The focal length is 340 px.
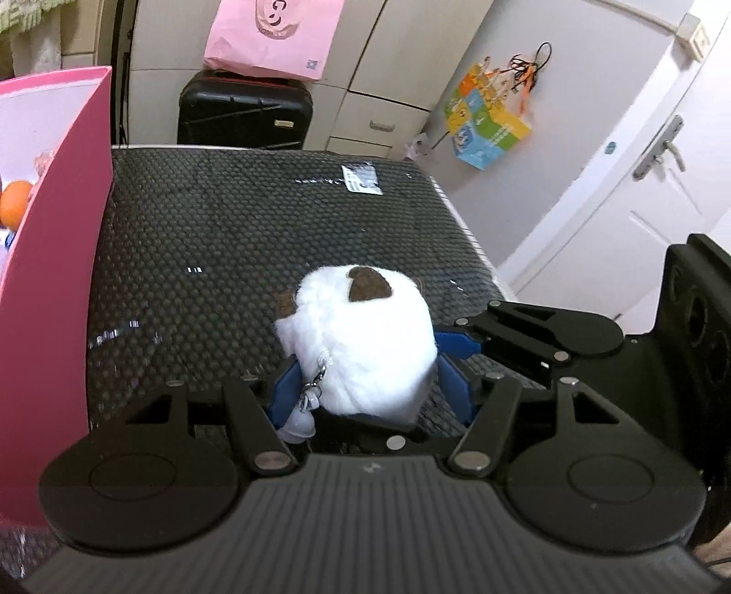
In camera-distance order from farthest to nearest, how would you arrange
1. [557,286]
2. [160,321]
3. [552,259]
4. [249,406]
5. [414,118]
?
[414,118] > [557,286] > [552,259] > [160,321] > [249,406]

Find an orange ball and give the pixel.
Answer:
[16,208]

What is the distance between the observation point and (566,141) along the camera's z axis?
66.0 cm

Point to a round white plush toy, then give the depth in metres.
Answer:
(361, 343), 0.133 metres

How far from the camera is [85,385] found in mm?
139

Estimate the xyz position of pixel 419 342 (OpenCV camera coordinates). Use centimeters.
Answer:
(2.0, 2.4, 13.7)

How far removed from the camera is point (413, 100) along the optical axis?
3.564 feet

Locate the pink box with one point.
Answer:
(69, 220)

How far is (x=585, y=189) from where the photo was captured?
2.201ft

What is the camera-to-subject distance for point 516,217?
0.81 m

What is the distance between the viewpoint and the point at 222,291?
0.729 ft

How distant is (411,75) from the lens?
996mm

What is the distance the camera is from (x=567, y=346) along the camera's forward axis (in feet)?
0.47

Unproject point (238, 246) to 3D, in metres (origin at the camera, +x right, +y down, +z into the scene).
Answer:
(-0.103, -0.028, 0.252)

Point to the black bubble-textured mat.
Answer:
[206, 238]

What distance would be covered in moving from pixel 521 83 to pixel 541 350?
0.87 meters

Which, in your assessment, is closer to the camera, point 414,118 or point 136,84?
point 136,84

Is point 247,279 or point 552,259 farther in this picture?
point 552,259

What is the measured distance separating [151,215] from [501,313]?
0.27 meters

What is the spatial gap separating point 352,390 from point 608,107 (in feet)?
2.63

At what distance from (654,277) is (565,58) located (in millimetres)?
993
